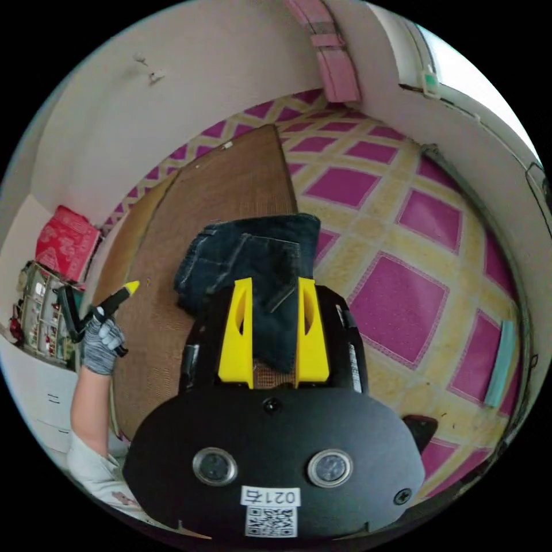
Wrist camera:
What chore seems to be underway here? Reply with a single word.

Folding

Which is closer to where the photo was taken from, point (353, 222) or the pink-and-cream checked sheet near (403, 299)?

It looks like the pink-and-cream checked sheet near (403, 299) is nearer.

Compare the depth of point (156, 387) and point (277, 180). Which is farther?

Point (277, 180), it's more distant.

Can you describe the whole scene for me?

A black gripper with yellow jaws is reaching over a dark denim garment on a brown mat, in a room with pale walls. The floor has a magenta and cream diamond pattern, and a person's gloved hand holds a black tool with a yellow tip on the left. Behind that hand are a red patterned item and a cluttered spot with small things on it.

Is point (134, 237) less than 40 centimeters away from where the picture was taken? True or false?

false

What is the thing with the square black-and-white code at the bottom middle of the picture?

It's the black body of a gripper, with a label and a QR code stuck on it.

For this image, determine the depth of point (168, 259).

I'd estimate 68.9 centimeters.

